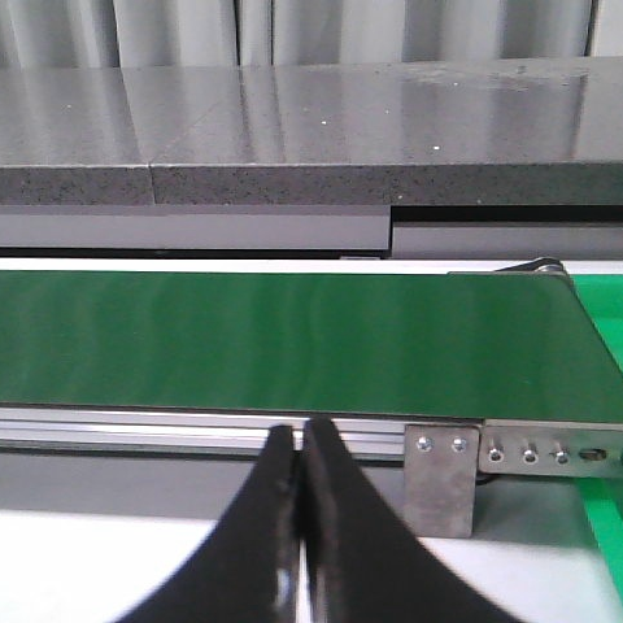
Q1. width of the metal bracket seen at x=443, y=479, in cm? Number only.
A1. 3.3

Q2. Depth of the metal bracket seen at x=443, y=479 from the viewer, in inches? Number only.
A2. 11.9

